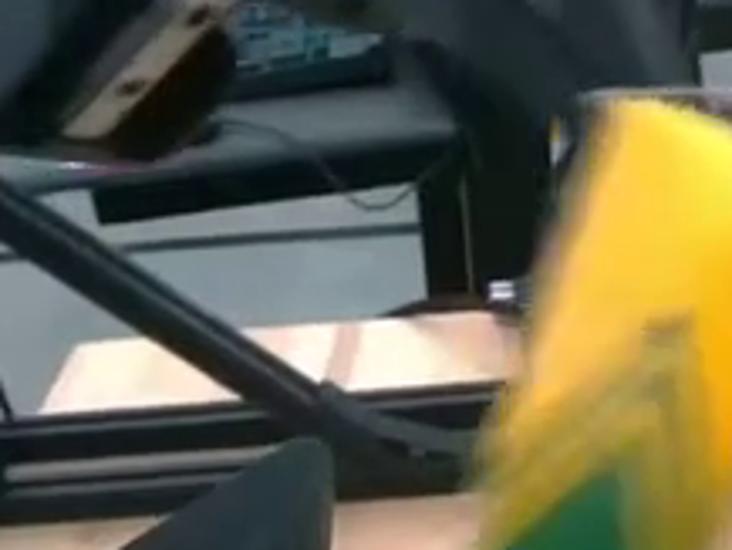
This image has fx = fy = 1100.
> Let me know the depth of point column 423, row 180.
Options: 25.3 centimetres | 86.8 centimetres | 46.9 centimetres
86.8 centimetres
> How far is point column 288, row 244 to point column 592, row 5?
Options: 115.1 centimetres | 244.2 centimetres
244.2 centimetres
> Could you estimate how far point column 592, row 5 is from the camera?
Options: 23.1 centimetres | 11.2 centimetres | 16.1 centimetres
16.1 centimetres
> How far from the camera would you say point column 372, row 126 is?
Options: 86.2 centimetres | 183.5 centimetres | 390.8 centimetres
86.2 centimetres
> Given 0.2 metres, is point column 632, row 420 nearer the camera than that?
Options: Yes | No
Yes
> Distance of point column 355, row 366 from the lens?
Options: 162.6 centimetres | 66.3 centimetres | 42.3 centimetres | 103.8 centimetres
66.3 centimetres
